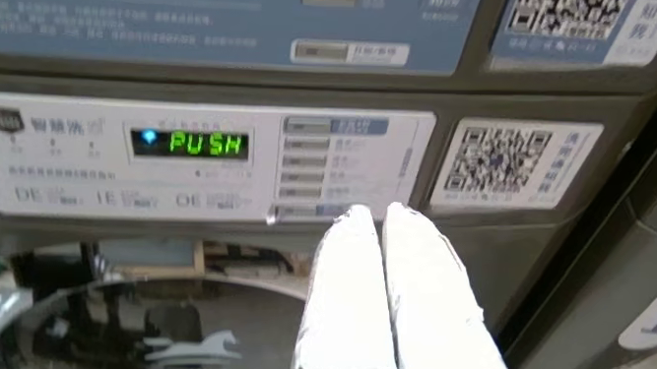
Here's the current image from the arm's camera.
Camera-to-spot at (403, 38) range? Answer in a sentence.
Along the camera's viewing axis, the spot at (403, 38) is 350 mm out.
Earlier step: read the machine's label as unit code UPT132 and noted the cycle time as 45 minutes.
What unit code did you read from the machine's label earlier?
UPT132
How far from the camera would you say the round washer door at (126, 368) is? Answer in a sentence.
The image puts the round washer door at (126, 368) at a depth of 652 mm.
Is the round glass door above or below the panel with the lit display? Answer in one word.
Below
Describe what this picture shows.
Two white gripper fingers point toward the control panel of a grey laundry machine with a lit green display, a column of buttons, QR code stickers and a round glass door below.
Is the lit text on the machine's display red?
No, it's green.
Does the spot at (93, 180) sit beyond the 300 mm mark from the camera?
yes
